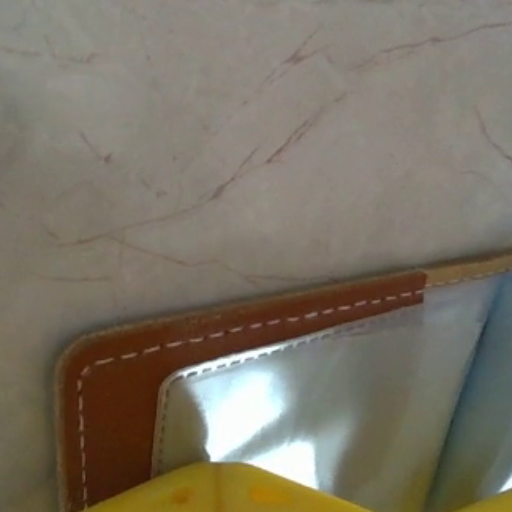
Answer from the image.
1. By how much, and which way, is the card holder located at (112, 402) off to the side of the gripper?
left by 0.5 inches
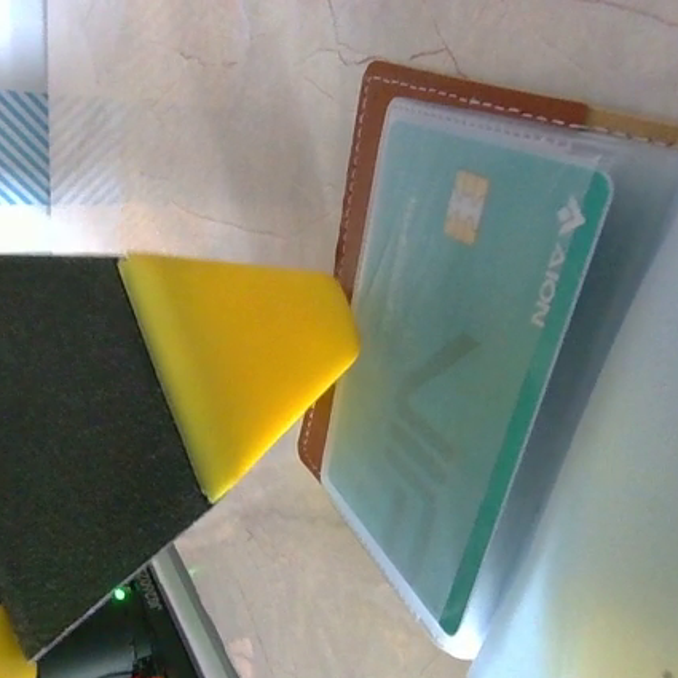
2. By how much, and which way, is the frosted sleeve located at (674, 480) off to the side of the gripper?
right by 1.9 inches
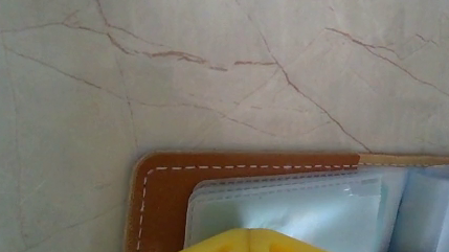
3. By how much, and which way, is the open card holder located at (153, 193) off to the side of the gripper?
left by 0.8 inches
